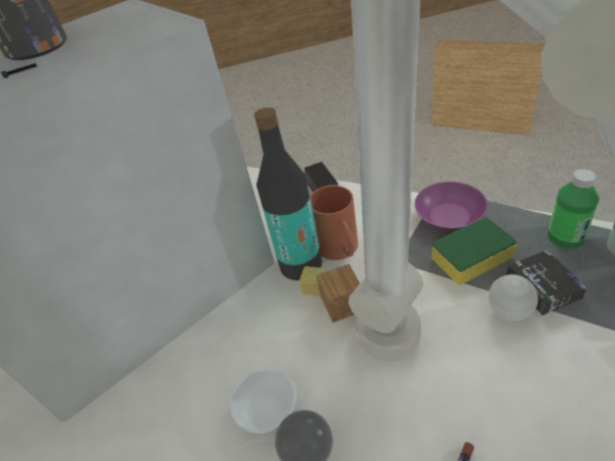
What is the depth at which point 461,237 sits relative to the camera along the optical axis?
78.1 cm

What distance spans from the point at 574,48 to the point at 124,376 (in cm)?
70.9

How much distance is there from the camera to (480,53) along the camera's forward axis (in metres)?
2.26

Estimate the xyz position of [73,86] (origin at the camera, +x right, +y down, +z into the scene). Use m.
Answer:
(-0.243, -0.150, 0.507)

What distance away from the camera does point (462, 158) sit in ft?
7.80

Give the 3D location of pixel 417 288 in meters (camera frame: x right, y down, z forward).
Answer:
(0.149, 0.078, 0.638)

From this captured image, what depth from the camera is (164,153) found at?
0.61m

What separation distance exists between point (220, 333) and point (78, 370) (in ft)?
0.66

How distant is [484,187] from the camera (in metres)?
2.19

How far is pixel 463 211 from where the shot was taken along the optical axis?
0.88 metres

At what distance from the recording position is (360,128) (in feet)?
1.49

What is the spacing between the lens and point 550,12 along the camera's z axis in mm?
279

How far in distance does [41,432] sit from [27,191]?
374mm

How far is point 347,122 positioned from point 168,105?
229.2 cm

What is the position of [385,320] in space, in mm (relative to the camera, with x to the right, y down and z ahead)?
(102, 117, 617)

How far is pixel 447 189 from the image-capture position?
2.947 feet
